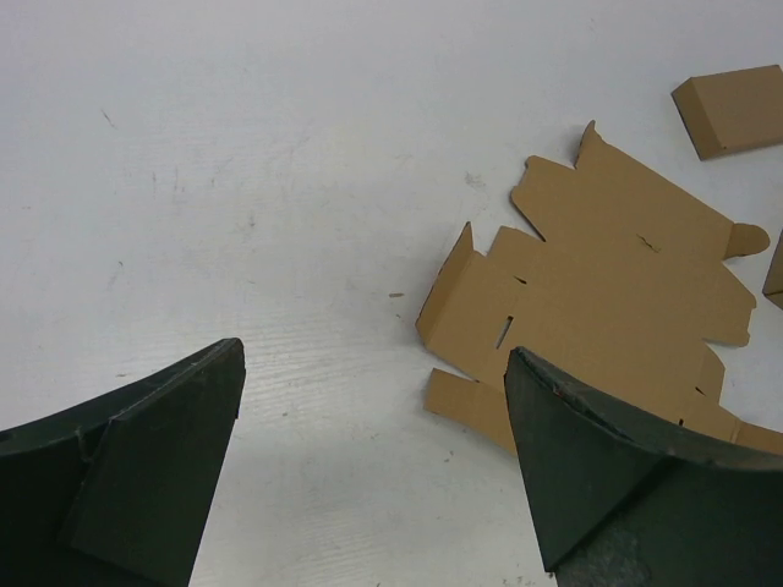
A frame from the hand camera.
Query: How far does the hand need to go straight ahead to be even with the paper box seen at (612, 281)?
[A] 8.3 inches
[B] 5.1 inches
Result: A
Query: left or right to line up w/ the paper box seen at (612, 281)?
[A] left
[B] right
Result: B
